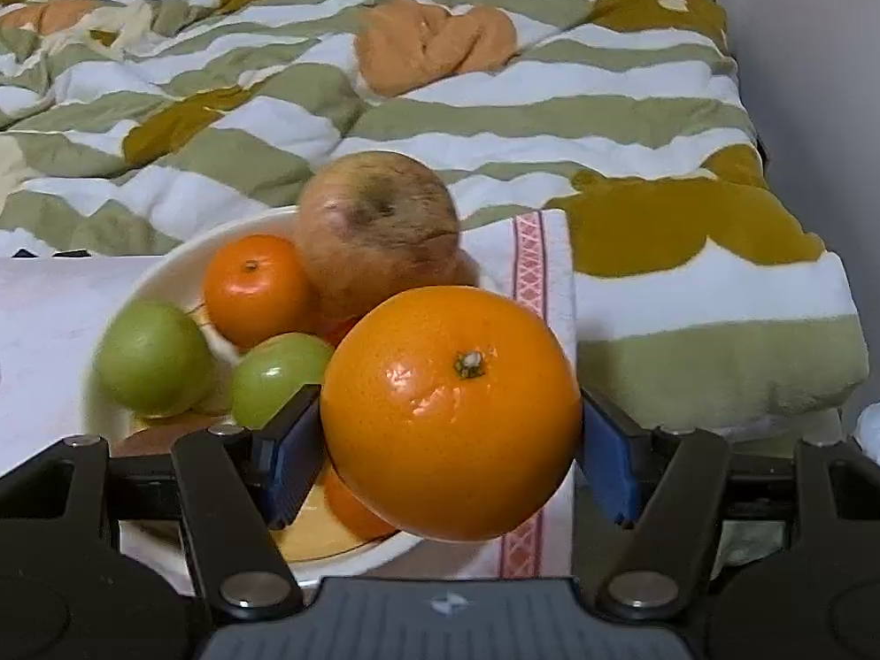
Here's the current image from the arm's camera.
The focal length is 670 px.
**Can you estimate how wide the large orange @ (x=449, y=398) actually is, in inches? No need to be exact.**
2

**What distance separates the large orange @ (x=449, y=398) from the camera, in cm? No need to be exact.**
11

